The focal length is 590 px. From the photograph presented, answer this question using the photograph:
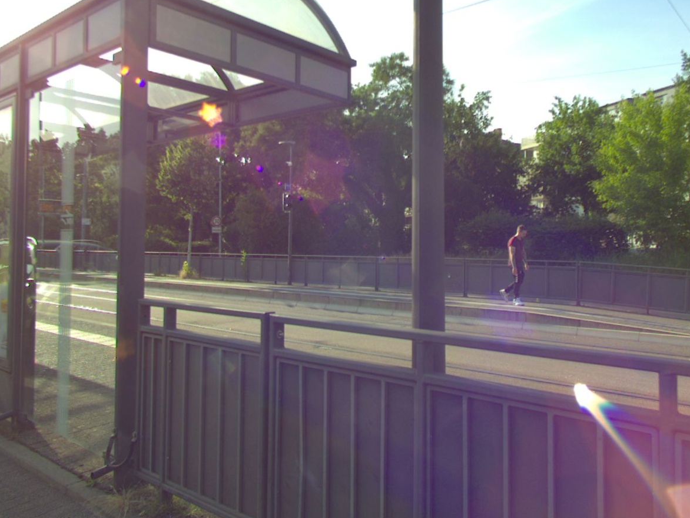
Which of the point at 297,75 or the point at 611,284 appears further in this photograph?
the point at 611,284

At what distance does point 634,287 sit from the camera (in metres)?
12.4

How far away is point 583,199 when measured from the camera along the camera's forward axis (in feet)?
99.5

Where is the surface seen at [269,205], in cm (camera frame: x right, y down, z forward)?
(-415, -283, 3202)

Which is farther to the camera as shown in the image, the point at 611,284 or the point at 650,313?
the point at 650,313

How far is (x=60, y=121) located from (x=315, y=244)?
119ft

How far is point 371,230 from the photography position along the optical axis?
3831 cm

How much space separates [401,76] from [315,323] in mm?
10300

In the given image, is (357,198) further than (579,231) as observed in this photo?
Yes

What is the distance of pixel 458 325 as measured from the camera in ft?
38.3

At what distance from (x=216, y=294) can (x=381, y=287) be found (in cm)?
482

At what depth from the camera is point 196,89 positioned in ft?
15.9

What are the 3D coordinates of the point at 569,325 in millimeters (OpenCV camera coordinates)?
(3965, 1125, 10520)

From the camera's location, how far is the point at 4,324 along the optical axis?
8956 mm

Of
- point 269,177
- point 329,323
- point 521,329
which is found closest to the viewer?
point 521,329

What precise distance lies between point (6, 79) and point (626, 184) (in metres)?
23.7

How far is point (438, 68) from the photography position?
1.90 metres

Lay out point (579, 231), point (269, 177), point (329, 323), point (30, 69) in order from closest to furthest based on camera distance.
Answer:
point (30, 69) < point (329, 323) < point (579, 231) < point (269, 177)

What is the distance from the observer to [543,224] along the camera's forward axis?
84.0ft

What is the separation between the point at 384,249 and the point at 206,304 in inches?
741

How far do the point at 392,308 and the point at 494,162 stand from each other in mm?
20031

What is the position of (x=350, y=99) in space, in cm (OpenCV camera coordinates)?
(4, -115, 429)

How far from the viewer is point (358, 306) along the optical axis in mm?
13672
